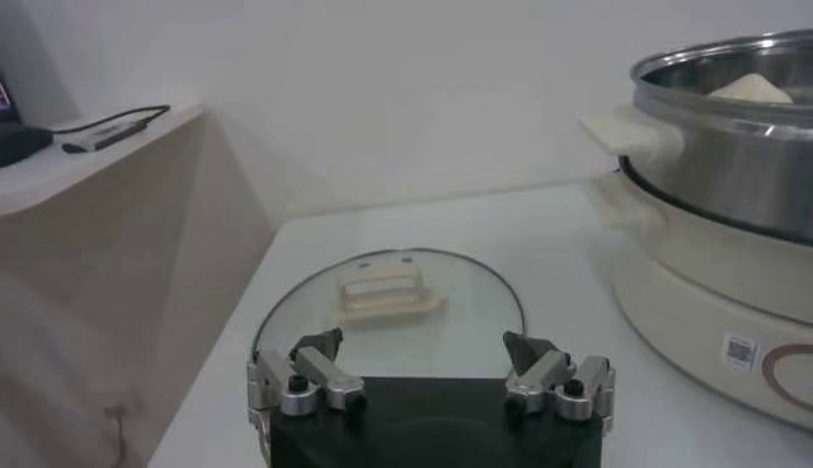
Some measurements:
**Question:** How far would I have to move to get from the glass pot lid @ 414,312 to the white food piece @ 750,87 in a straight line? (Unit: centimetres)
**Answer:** 34.8 centimetres.

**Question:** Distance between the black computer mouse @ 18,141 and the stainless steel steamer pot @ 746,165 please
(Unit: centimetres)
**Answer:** 62.8 centimetres.

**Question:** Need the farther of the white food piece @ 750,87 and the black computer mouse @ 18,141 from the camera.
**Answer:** The black computer mouse.

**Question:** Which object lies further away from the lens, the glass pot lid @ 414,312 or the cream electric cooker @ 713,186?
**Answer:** The glass pot lid.

